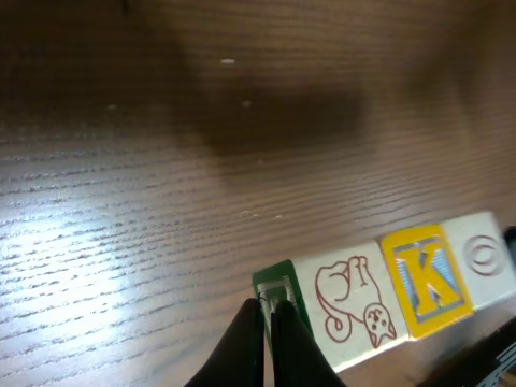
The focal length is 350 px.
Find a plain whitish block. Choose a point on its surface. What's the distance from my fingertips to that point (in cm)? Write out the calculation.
Where the fingertips would meet: at (265, 318), depth: about 9.5 cm
Plain whitish block: at (473, 231), depth: about 11.0 cm
Ahead = object depth - fingertip depth = 11.0 - 9.5 = 1.5 cm
Right of the fingertips: about 6.6 cm
Down from the fingertips: about -2.2 cm
Distance = sqrt(ahead^2 + right^2 + down^2) = sqrt(1.5^2 + 6.6^2 + (-2.2)^2) = 7.1 cm
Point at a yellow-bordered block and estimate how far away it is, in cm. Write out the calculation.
Position in the image: (430, 286)
Opposite edges: (410, 229), (443, 326)
Size in the image = sqrt((443 - 410)^2 + (326 - 229)^2) = 102 px
True size: about 2.8 cm
Depth = focal length * true size / size in the image = 350 * 2.8 / 102 = 9.6 cm
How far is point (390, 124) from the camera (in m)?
0.19
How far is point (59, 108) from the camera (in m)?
0.10
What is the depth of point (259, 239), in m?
0.17
